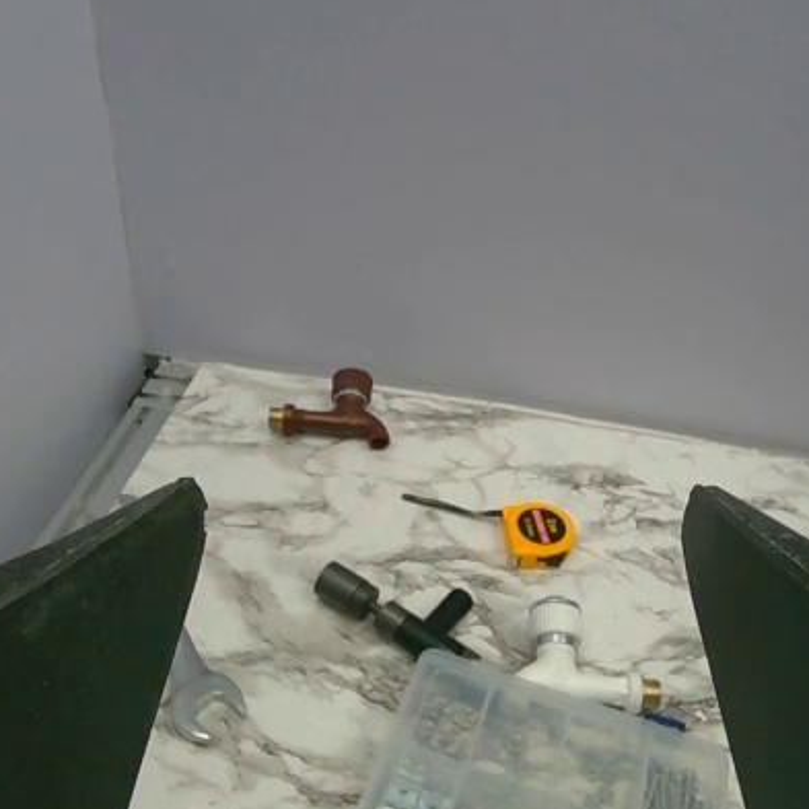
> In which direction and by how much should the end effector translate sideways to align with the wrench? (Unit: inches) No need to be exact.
The side-to-side move that centers the gripper on the wrench is 7 in to the left.
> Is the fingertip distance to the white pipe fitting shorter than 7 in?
no
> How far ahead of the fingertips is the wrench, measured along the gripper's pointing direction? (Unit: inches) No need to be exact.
Looking down the gripper's axis, the fingertips are behind the wrench by 4 in.
